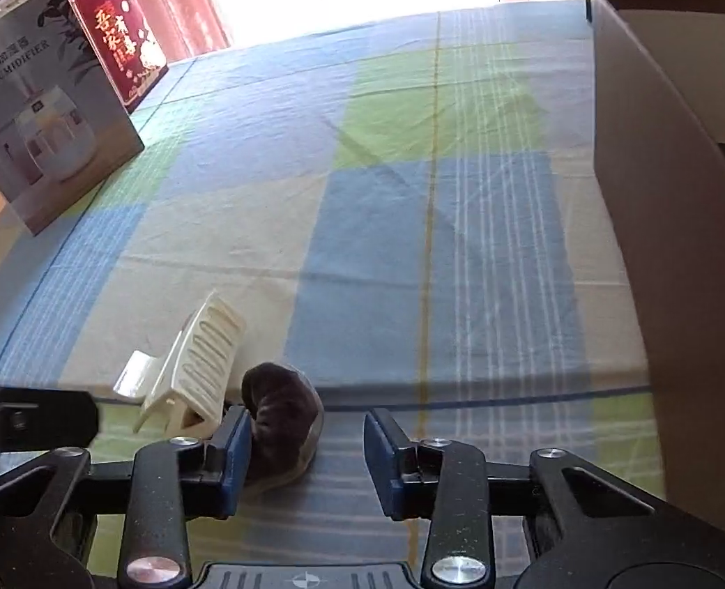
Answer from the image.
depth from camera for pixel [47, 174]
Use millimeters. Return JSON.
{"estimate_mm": 377}
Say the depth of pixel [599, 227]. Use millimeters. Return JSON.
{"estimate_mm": 269}
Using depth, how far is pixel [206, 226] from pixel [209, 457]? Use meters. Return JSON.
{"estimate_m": 0.267}
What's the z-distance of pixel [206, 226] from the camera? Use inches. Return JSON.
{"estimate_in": 13.5}
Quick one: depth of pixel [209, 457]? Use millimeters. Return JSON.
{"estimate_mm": 99}
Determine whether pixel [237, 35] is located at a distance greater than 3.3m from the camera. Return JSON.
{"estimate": false}
